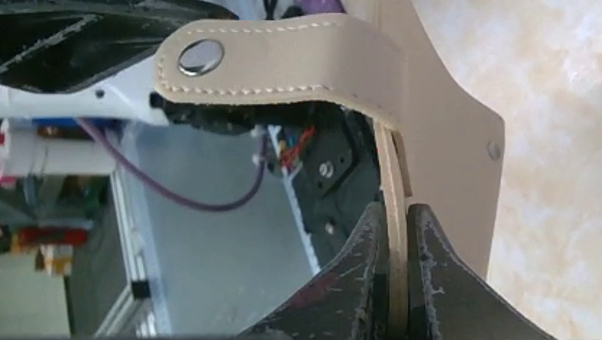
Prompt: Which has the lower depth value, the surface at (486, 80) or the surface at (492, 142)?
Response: The surface at (492, 142).

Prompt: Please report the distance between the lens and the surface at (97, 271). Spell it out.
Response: Three thousand nine hundred fifty-seven millimetres.

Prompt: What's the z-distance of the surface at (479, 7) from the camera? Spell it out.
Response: Four hundred forty-one millimetres.

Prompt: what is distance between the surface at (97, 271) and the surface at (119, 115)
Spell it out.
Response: Three thousand six hundred sixteen millimetres.

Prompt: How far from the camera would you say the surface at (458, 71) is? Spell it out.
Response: Four hundred sixty millimetres.

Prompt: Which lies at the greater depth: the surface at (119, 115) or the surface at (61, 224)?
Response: The surface at (61, 224).

